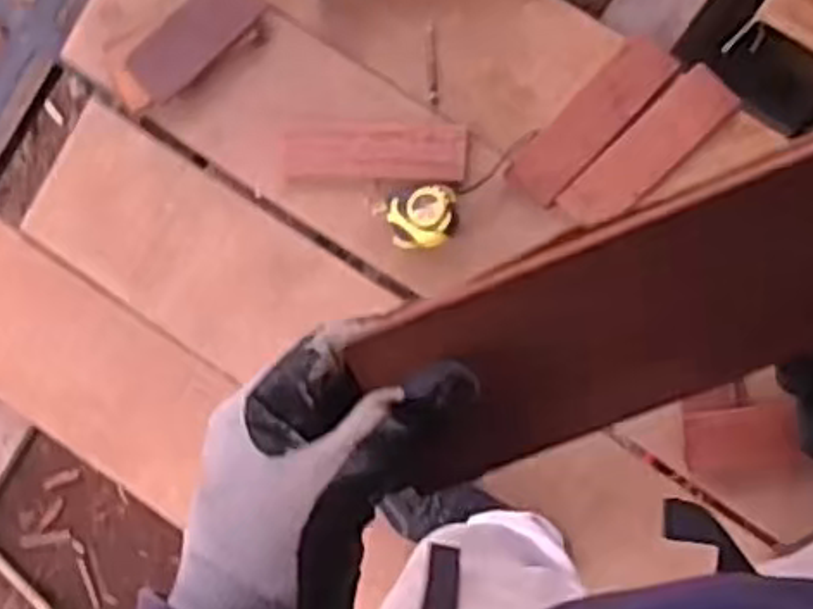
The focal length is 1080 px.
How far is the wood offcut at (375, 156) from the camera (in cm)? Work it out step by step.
Edge pixels: (282, 152), (469, 153)
Real span ≈ 22.2 cm
Span in pixels = √((469 - 282)² + (153 - 152)²) = 187 px
Depth = focal length · real span / span in pixels = 1080 · 22.2 / 187 = 128.2 cm
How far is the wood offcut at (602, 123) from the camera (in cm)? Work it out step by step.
Edge pixels: (659, 48), (518, 193)
Real span ≈ 23.2 cm
Span in pixels = √((659 - 518)² + (193 - 48)²) = 202 px
Depth = focal length · real span / span in pixels = 1080 · 23.2 / 202 = 124.0 cm
